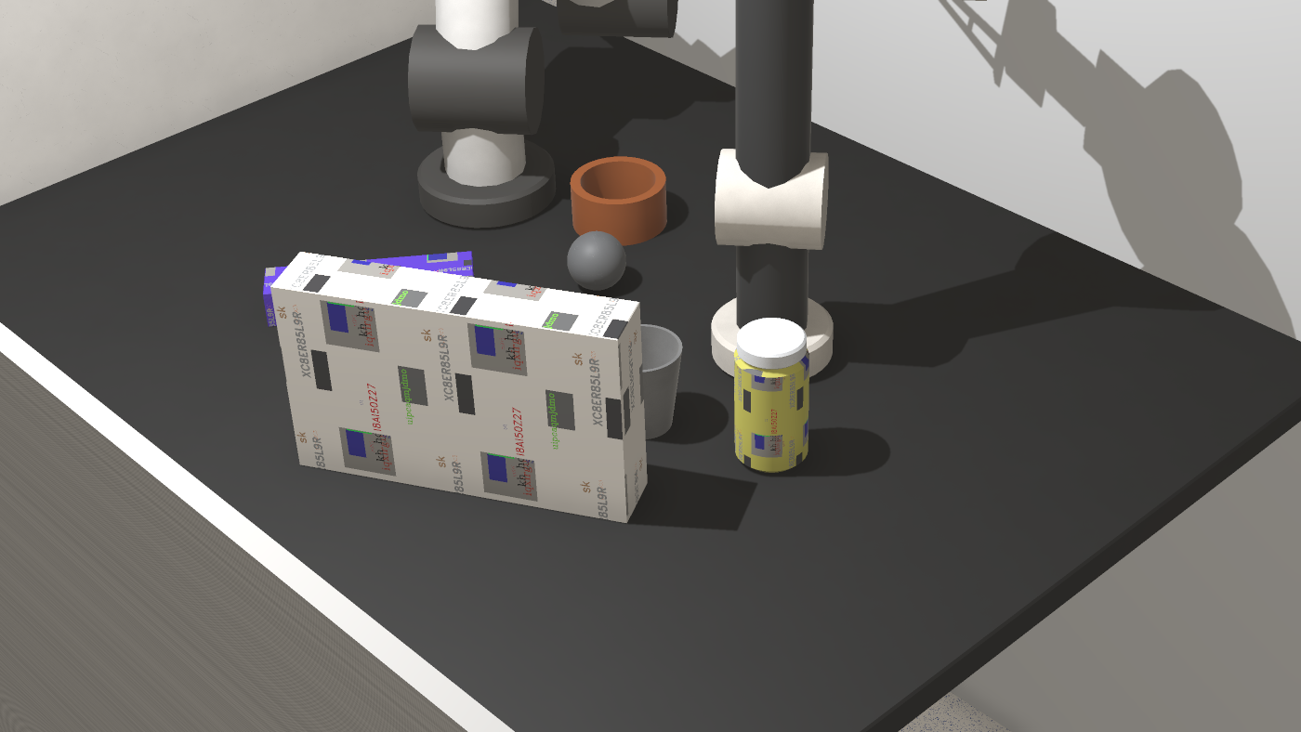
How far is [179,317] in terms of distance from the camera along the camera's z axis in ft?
6.387

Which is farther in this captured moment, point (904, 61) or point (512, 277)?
point (904, 61)

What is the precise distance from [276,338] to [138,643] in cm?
38.6

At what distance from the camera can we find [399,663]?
127.1 cm

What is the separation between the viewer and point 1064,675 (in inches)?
95.82

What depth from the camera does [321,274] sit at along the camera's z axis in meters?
1.657

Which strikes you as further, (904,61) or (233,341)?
(904,61)

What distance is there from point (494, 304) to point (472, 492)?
0.183 m

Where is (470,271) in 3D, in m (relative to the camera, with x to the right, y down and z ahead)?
(-0.170, -0.089, 1.926)

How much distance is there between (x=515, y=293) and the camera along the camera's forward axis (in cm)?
162.5

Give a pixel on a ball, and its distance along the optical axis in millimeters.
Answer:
(597, 260), 1924 millimeters

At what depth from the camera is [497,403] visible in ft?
5.384

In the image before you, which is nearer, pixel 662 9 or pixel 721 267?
pixel 721 267

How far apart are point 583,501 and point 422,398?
15.6cm

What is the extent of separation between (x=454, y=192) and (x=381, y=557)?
52.4 centimetres

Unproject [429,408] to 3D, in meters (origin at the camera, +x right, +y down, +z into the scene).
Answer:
(-0.181, 0.035, 1.667)

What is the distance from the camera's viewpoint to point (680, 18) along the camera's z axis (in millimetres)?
2449

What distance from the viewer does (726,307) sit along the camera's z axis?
6.123 ft
